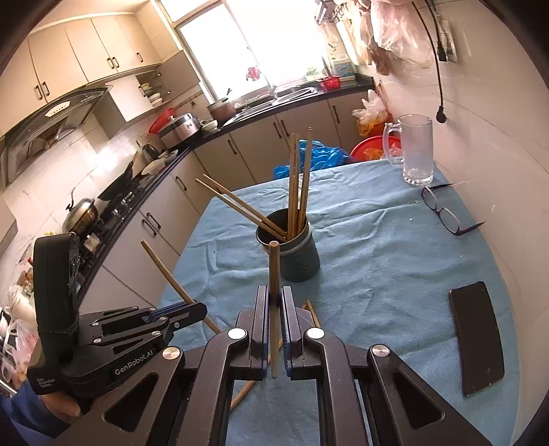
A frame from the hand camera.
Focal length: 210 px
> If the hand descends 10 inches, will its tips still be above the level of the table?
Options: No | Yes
No
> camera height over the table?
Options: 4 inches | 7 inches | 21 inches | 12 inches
12 inches
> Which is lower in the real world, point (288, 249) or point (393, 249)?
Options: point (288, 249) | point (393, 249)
point (393, 249)
